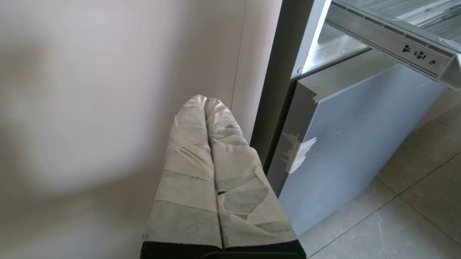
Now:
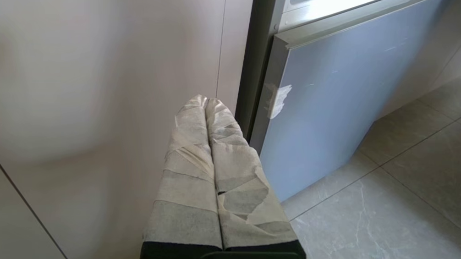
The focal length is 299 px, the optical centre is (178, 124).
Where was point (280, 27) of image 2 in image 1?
[304, 70]
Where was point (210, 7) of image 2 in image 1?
[222, 57]
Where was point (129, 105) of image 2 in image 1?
[121, 178]
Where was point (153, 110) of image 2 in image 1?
[151, 177]
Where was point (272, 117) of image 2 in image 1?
[292, 171]
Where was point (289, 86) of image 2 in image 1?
[313, 139]
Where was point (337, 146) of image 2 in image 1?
[355, 181]
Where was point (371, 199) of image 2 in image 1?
[390, 234]
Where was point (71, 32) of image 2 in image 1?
[37, 113]
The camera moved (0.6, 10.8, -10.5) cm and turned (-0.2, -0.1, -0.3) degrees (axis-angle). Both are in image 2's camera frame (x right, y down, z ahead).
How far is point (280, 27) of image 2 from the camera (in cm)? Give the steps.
Match in image 1: (304, 70)
Lens distortion: small
Corrected for the turn = (304, 70) rotated by (0.2, 0.1, 0.3) degrees = (305, 70)
Shift in y = 70 − 27 = 43 px
Pixels from centre = 70 − 124 = -54 px
Depth = (focal length × move down − pixels from centre × move ahead) / shift = (299 × 10.8 − (-54) × (-10.5)) / 43 = (3229.2 − 567) / 43 = 2662.2 / 43 = 61.9 cm
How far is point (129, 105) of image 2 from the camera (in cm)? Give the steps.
Match in image 1: (121, 178)
Lens distortion: small
Corrected for the turn = (121, 178) rotated by (0.2, 0.1, 0.3) degrees = (121, 177)
Shift in y = 177 − 105 = 72 px
Pixels from centre = 177 − 124 = 53 px
Depth = (focal length × move down − pixels from centre × move ahead) / shift = (299 × 10.8 − 53 × (-10.5)) / 72 = (3229.2 − (-556.5)) / 72 = 3785.7 / 72 = 52.6 cm
